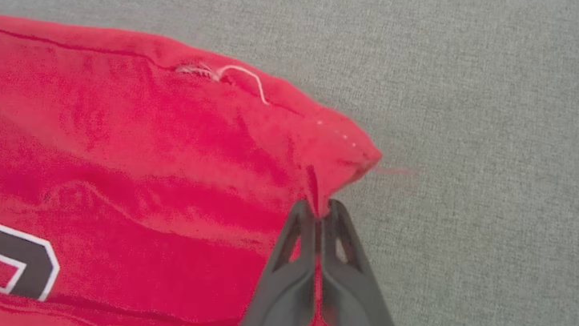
Q: I'd like the distance from the camera to pixel x=528, y=81. (Unit: m) A rough figure will do. Digits only.
A: 0.22
Q: I'd like the distance from the camera to pixel x=478, y=177. (Unit: m) A rough figure will do. Digits only.
A: 0.20
Q: I'd like the distance from the camera to pixel x=512, y=159. (Unit: m) A rough figure will do. Digits only.
A: 0.20
Q: I'd like the distance from the camera to pixel x=564, y=122. (Unit: m) A rough figure will do. Digits only.
A: 0.21
Q: I'd like the distance from the camera to pixel x=170, y=252. (Unit: m) A rough figure will do. Digits only.
A: 0.18
Q: I'd like the distance from the camera to pixel x=442, y=299. (Unit: m) A rough figure will do. Digits only.
A: 0.18
Q: depth of pixel x=47, y=294
(Unit: m) A rough figure will do. Digits only.
A: 0.18
Q: How far is pixel x=442, y=299 to pixel x=528, y=81? (Unit: m) A rough figure will do. Digits only.
A: 0.14
